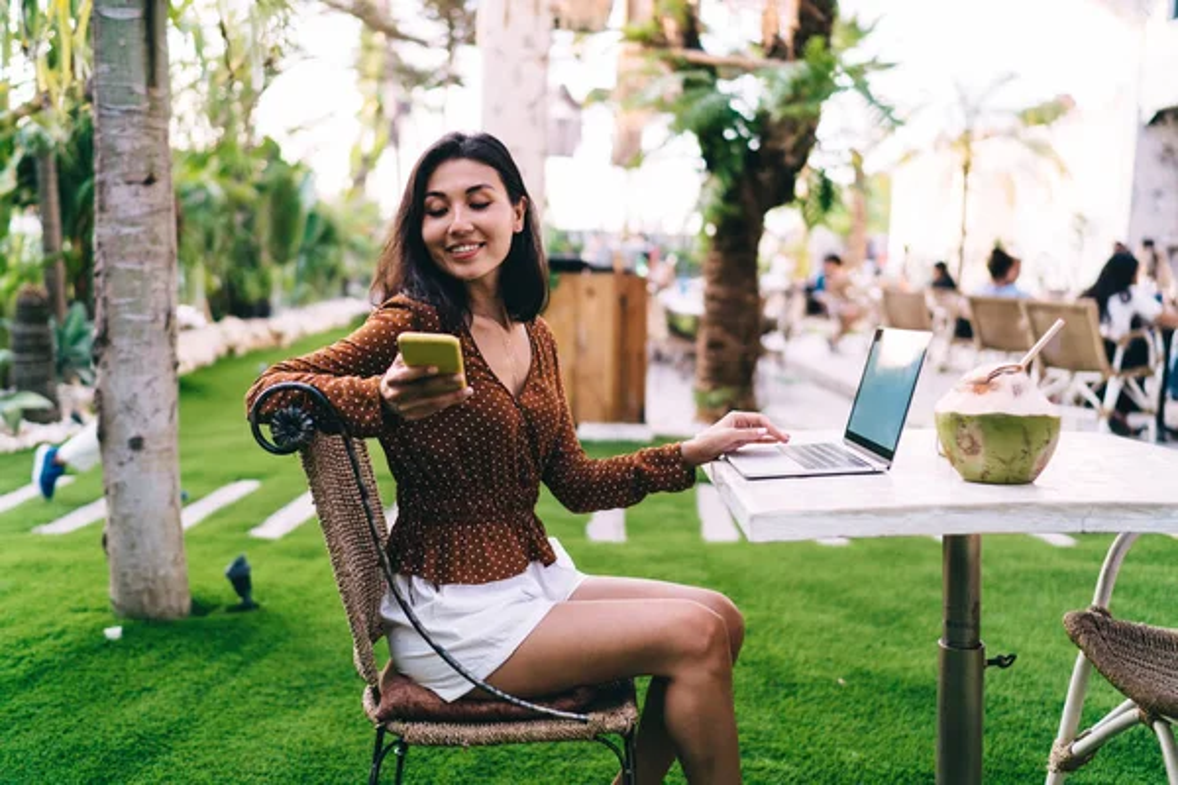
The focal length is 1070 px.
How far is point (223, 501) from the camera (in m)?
5.254
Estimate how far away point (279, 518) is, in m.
4.887
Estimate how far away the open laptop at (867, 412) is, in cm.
195.2
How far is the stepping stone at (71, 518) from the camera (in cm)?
483.6
